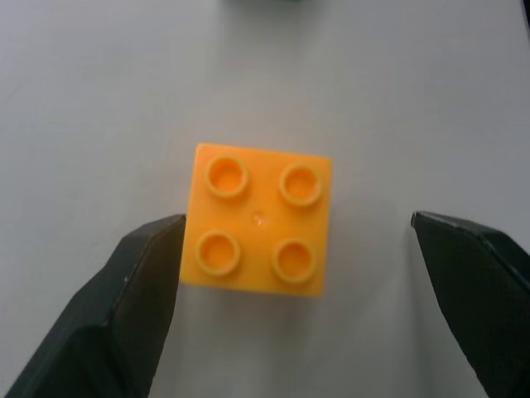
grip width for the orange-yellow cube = 0.034 meters
